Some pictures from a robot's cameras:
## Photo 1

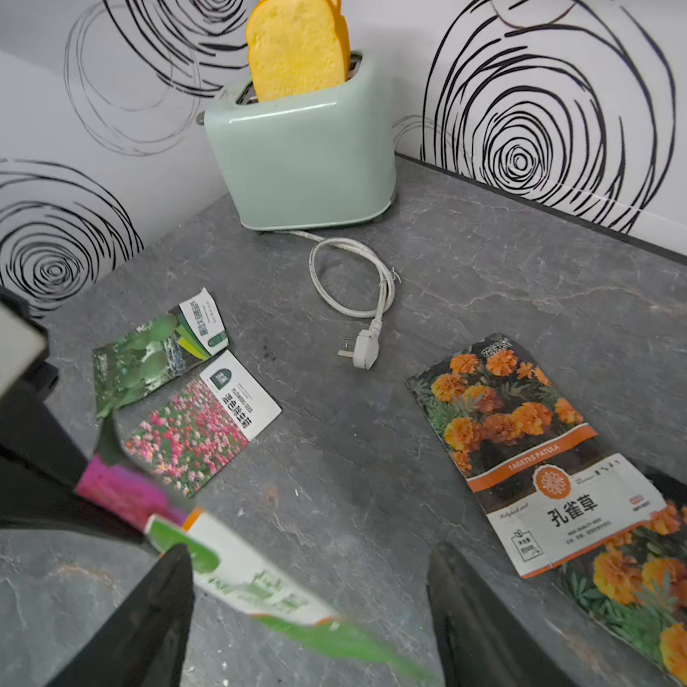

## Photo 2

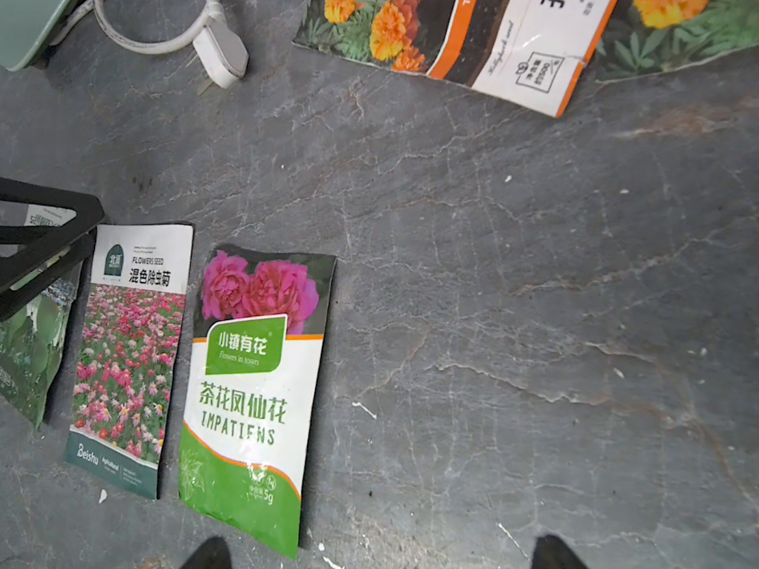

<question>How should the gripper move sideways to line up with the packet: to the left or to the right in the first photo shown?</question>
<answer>left</answer>
